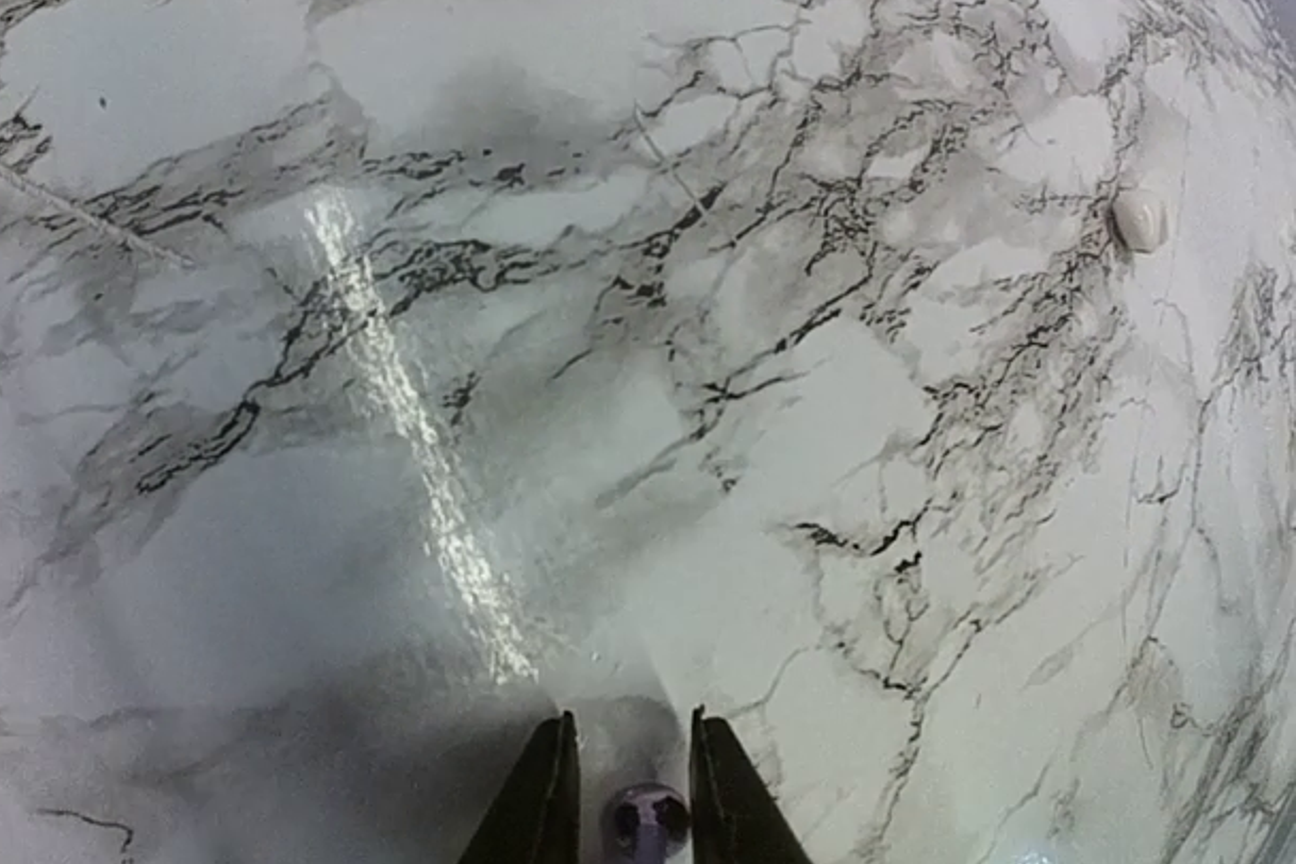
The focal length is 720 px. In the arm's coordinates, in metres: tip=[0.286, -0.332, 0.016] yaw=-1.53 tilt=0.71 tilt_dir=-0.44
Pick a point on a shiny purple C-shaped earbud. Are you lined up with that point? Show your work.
Shiny purple C-shaped earbud: at (650, 818)
Spot straight below the gripper: (617, 736)
Gap right in the image: about 0.003 m
Gap up in the image: about -0.013 m
Image right, in the arm's axes = (cos(yaw), sin(yaw)) = (cos(-1.53), sin(-1.53)) = (0.041, -0.999)
Image up, in the arm's axes = (-sin(yaw), cos(yaw)) = (0.999, 0.041)
Move = gap right * image right + gap up * image up = 0.003 * (0.041, -0.999) + (-0.013) * (0.999, 0.041) = (-0.013, -0.004) m
New position = tip + move = (0.286, -0.332) + (-0.013, -0.004) = (0.273, -0.336) m
Distance to move = sqrt((-0.013)^2 + (-0.004)^2) = 0.014 m
Lined up (within 0.02 m)? 0.014 < 0.02, so yes
